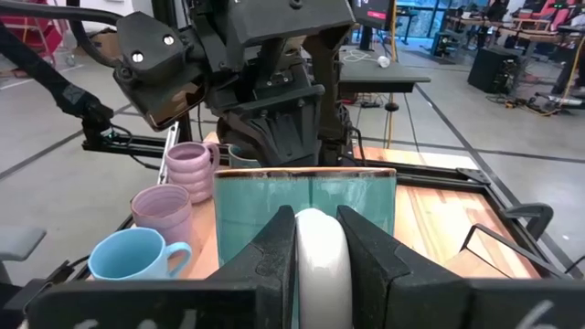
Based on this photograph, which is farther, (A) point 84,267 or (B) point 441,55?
(B) point 441,55

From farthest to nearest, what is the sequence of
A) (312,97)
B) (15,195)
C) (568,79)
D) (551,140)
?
(568,79) > (551,140) > (15,195) > (312,97)

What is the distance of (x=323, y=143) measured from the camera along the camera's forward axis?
27.57 inches

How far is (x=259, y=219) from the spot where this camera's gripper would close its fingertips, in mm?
27

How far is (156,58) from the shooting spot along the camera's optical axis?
0.16 metres

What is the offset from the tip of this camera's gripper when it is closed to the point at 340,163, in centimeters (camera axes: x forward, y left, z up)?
(60.4, -11.0, 2.6)

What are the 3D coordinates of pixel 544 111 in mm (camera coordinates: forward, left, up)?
(3799, -3300, 704)

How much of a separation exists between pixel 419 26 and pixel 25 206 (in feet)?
20.29

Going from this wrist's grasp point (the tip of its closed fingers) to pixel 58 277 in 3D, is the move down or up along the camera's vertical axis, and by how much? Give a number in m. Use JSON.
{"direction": "down", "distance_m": 0.136}

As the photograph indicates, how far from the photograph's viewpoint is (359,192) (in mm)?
120

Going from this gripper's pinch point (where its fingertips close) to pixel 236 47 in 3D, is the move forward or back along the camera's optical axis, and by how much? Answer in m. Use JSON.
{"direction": "forward", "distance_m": 0.031}

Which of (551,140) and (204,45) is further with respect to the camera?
(551,140)

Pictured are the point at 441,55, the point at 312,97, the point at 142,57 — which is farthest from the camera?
the point at 441,55

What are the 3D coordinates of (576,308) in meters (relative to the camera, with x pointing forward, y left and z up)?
(0.035, -0.034, -0.017)

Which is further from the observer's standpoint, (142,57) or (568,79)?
(568,79)

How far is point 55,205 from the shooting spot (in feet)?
6.14

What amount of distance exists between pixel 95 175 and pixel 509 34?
17.835ft

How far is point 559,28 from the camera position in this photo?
366.4 centimetres

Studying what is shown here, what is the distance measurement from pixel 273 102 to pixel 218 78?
0.131 ft

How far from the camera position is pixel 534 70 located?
4291mm

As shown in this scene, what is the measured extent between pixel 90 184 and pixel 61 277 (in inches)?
78.67

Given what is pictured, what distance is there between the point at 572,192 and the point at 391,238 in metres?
3.23

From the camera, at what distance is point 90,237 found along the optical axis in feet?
5.41

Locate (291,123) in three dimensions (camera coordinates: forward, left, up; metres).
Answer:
(0.192, -0.001, 0.027)

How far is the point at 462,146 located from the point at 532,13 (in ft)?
9.81

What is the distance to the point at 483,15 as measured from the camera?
15.846 feet

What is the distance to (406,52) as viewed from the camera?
5.67m
